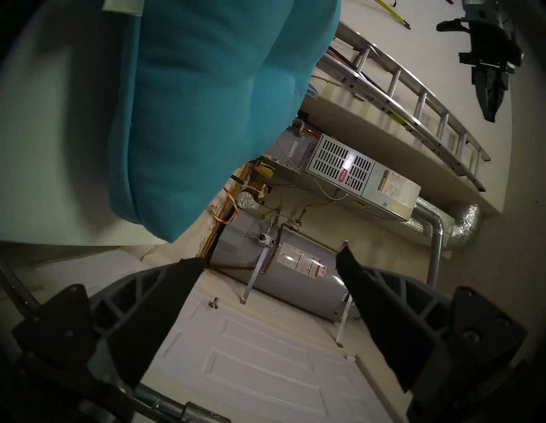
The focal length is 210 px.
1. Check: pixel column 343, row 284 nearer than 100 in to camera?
Yes
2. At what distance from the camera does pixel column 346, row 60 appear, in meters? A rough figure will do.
1.62 m, roughly.
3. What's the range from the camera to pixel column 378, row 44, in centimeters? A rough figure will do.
Pixel column 378, row 44 sits about 164 cm away.
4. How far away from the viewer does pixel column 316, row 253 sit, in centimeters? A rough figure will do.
186 cm from the camera.
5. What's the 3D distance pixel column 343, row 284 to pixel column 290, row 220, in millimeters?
Approximately 803 mm.
